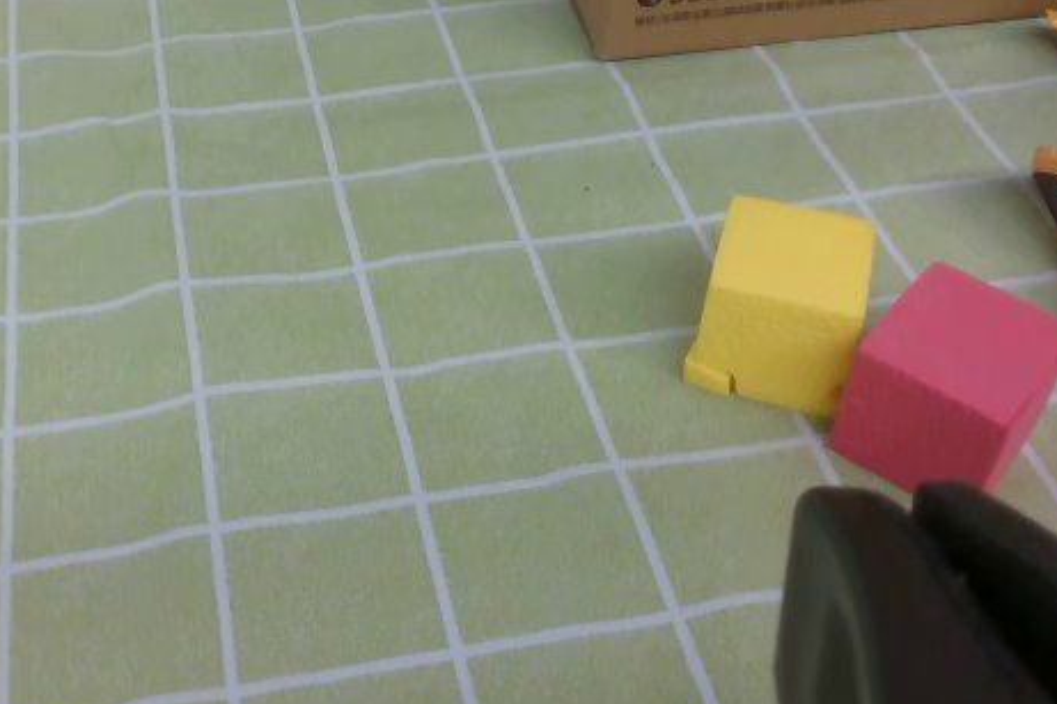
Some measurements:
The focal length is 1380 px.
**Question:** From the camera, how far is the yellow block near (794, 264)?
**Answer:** ~34.6 cm

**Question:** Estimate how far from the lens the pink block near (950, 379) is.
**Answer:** ~31.7 cm

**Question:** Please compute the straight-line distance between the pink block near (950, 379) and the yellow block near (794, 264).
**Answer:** ~4.7 cm

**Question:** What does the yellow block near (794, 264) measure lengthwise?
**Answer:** ~5.1 cm

